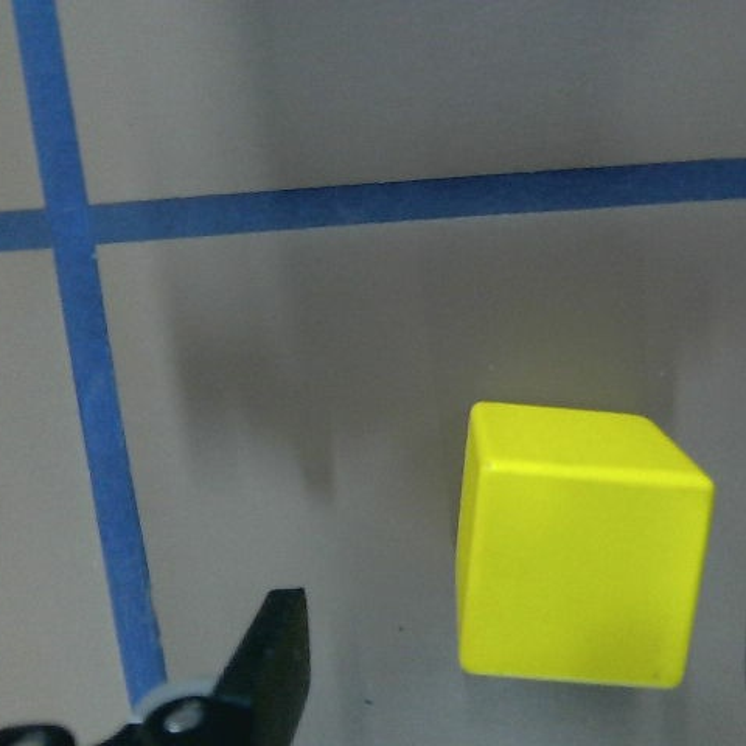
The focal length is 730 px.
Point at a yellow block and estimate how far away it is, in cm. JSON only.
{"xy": [582, 544], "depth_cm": 15.2}
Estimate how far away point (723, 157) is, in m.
0.18
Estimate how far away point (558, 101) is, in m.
0.18
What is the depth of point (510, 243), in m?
0.19
